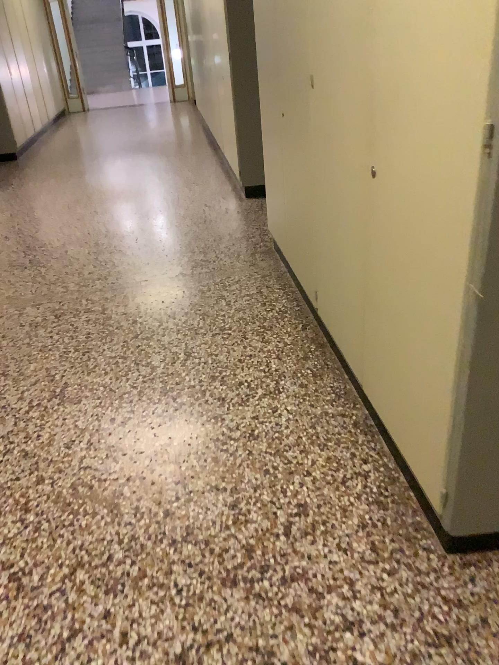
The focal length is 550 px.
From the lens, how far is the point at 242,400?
2.31 metres

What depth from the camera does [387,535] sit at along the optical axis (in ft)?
5.42

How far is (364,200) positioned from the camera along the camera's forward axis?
5.73 ft

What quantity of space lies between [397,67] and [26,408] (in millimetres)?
1974

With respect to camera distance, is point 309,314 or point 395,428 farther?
point 309,314

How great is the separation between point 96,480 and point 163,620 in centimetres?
63

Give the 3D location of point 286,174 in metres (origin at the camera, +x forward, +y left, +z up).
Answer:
(2.75, -0.19, 0.75)

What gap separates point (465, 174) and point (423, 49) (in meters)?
0.32

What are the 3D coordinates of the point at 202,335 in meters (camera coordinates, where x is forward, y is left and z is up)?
(2.84, 0.23, -0.05)

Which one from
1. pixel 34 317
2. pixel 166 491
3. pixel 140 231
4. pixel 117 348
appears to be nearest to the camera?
pixel 166 491

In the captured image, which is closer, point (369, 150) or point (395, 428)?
point (369, 150)

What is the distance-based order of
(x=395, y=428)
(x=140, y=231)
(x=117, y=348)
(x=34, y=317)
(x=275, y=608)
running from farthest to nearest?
(x=140, y=231) > (x=34, y=317) > (x=117, y=348) > (x=395, y=428) > (x=275, y=608)

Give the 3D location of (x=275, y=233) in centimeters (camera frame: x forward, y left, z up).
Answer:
(315, -15, 52)

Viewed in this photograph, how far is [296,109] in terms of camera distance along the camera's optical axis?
7.87 ft

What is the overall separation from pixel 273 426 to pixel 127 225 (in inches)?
114

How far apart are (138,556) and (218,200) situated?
3691 millimetres

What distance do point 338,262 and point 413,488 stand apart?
0.88 meters

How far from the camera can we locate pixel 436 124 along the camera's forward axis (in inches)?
47.0

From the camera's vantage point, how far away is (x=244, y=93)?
11.5 ft

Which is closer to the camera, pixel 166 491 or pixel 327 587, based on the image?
pixel 327 587

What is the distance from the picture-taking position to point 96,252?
4094 millimetres

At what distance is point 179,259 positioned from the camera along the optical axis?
3805 mm

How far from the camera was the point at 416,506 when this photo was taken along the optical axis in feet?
5.66
